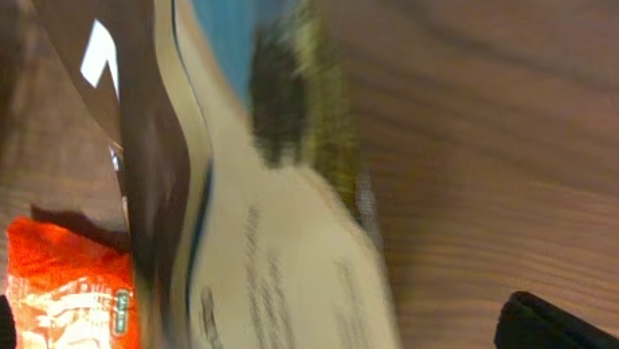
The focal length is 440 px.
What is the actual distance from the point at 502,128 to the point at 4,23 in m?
0.30

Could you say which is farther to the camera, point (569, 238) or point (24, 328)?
point (569, 238)

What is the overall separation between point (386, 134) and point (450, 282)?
3.44 inches

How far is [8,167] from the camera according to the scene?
0.817 feet

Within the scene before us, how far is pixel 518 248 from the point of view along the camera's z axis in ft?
0.81

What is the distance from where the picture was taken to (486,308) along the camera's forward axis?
24.4 centimetres

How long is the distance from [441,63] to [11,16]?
26.2 cm

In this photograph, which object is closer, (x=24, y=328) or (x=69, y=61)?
(x=24, y=328)

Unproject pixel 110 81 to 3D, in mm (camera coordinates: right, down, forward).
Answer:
(-120, -56, 250)

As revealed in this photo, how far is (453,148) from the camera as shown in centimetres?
24.8

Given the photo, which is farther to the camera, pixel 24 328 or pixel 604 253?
pixel 604 253

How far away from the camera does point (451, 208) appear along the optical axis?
9.71 inches

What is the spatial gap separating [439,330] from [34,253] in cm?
22.6

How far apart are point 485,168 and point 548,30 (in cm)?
8.3

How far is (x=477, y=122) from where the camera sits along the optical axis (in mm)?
249

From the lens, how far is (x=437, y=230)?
0.25 metres

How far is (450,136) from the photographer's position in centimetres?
24.8

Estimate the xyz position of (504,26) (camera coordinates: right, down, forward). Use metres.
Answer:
(0.106, -0.081, 0.251)

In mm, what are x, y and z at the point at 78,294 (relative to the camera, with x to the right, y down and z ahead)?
(-119, 62, 213)

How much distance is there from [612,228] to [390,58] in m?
0.15

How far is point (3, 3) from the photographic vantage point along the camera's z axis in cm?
25.4
